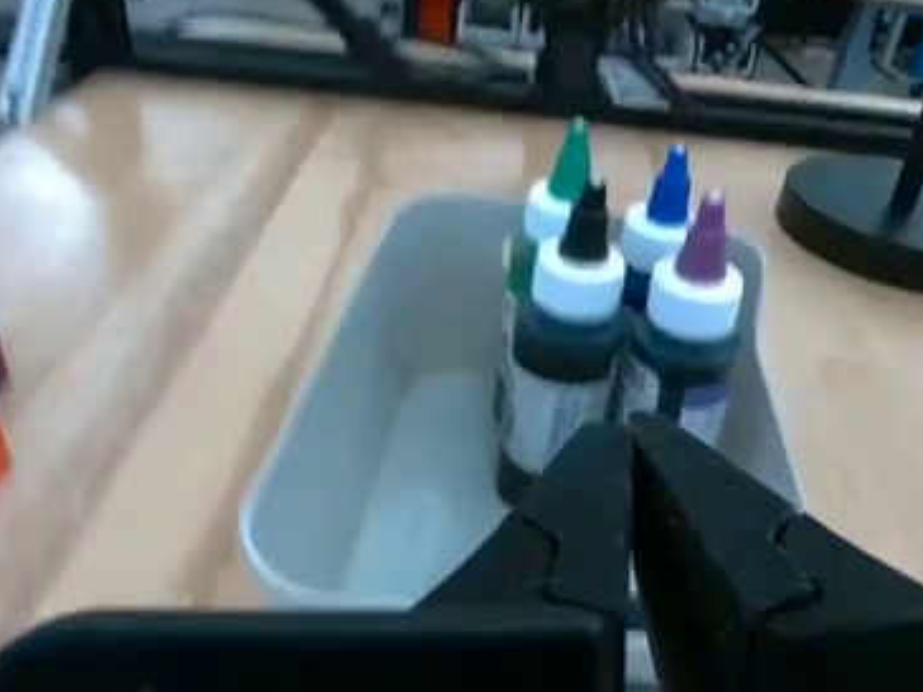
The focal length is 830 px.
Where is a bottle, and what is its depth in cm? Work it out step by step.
Pixel: (574, 313)
Edges: (513, 337), (618, 352)
Span in the image = √((618 − 513)² + (352 − 337)²) = 106 px
Physical span ≈ 3.4 cm
Distance from the camera = focal length × physical span ÷ span in the image = 830 × 3.4 ÷ 106 = 26.6 cm
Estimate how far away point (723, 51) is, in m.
2.18
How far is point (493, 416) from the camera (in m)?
0.33
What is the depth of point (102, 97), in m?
0.58
